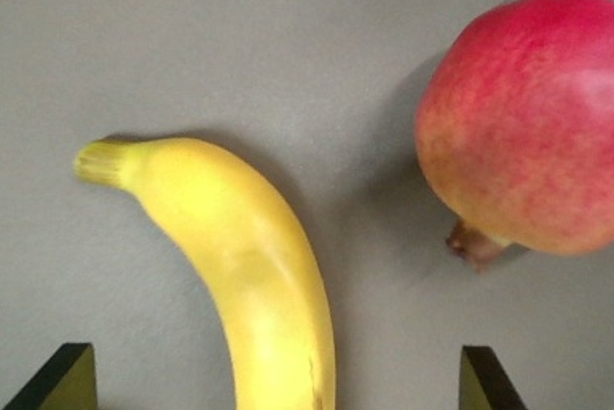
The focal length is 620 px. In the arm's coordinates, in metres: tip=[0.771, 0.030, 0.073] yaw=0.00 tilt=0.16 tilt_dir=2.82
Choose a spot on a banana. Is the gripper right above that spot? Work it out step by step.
Banana: at (255, 315)
Going straight down, the gripper lands at: (302, 330)
Error right in the image ~ -0.015 m
Error up in the image ~ 0.005 m
Image right, in the arm's axes = (cos(yaw), sin(yaw)) = (cos(0.00), sin(0.00)) = (1.000, 0.000)
Image up, in the arm's axes = (-sin(yaw), cos(yaw)) = (0.000, 1.000)
Move = error right * image right + error up * image up = -0.015 * (1.000, 0.000) + 0.005 * (0.000, 1.000) = (-0.015, 0.005) m
Target = tip + move = (0.771, 0.030) + (-0.015, 0.005) = (0.756, 0.035) m
Distance to move = sqrt((-0.015)**2 + 0.005**2) = 0.016 m
Lined up (within 0.02 m)? 0.016 < 0.02, so yes
